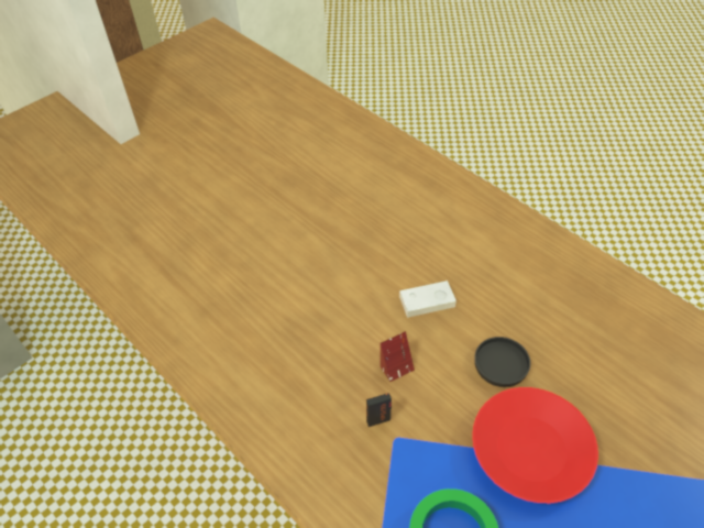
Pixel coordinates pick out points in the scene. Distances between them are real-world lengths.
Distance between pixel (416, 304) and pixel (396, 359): 11.1 cm
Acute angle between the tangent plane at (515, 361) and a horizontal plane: 0 degrees
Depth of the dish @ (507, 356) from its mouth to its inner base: 0.9 cm
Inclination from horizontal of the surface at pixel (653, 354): 0 degrees
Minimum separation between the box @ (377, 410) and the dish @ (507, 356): 14.3 cm
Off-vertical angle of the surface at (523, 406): 58 degrees
